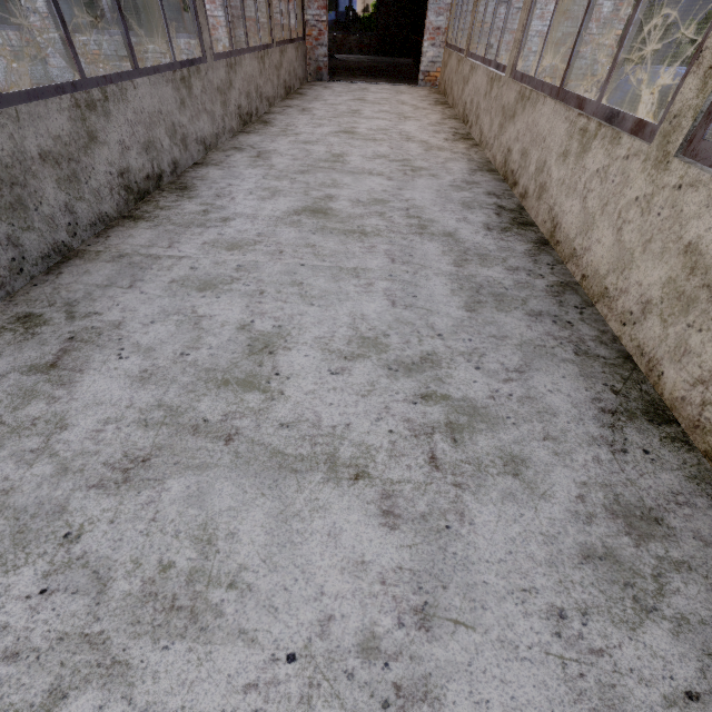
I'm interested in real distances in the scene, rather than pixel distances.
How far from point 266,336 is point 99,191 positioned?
198 cm

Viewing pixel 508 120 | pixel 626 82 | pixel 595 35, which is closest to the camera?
pixel 508 120

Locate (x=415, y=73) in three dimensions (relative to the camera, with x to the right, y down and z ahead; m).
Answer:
(1.93, -9.13, 11.53)

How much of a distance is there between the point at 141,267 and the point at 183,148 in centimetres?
216

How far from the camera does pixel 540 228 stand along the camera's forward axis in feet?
9.75

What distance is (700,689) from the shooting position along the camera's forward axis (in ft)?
3.00

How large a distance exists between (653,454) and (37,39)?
15.0 m

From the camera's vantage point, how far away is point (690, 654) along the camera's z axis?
96 cm

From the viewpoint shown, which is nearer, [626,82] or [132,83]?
[132,83]

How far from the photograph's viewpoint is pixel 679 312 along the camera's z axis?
1.58m

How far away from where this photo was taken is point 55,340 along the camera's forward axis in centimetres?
178

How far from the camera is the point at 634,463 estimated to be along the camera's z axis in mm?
1386

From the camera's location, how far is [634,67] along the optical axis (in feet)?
26.0

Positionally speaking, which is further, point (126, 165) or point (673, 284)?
point (126, 165)

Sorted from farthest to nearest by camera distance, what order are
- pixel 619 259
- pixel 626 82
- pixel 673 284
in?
pixel 626 82
pixel 619 259
pixel 673 284

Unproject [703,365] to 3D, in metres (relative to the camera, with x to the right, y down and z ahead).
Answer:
(1.41, 0.04, 1.45)

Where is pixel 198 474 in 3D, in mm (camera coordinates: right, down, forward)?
(-571, 430, 1291)

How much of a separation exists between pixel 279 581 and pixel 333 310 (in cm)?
136

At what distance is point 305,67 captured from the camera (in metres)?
9.02

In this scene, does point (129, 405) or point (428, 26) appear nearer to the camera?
point (129, 405)

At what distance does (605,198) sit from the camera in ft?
7.04

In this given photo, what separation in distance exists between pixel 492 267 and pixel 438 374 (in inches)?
46.4

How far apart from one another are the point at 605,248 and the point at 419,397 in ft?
5.06
